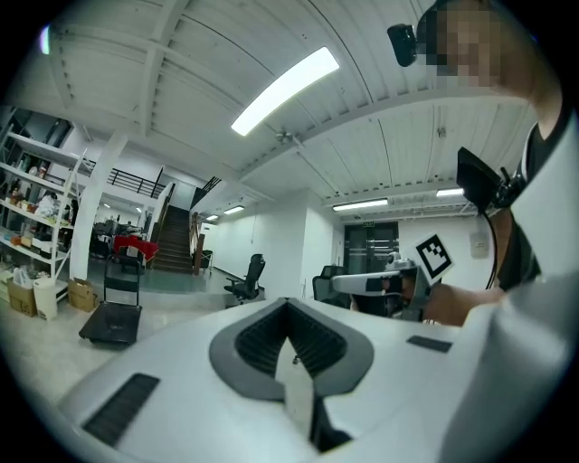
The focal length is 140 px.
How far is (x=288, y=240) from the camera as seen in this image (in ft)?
10.327

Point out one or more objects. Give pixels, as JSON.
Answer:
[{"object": "cart", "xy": [109, 317]}]

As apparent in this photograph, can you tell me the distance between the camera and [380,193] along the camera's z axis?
2.655m

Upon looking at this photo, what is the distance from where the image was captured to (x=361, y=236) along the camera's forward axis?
14.818ft

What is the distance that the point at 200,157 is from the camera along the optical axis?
2149 mm

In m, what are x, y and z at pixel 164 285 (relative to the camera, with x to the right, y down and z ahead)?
(-2.428, 1.068, 2.065)

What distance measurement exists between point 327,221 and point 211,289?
3369mm

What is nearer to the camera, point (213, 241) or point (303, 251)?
point (303, 251)

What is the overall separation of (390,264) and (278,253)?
3108 mm

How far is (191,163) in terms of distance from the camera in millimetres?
2105

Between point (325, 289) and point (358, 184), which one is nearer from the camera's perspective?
point (325, 289)

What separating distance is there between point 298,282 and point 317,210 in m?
1.815

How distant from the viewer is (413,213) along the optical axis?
3.230 metres

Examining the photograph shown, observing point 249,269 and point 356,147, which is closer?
point 356,147

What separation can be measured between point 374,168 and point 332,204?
1.435 meters

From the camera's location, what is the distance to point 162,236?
397.7cm

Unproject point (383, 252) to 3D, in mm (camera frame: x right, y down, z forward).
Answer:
(3167, 697, 3926)

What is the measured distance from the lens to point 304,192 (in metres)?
3.165
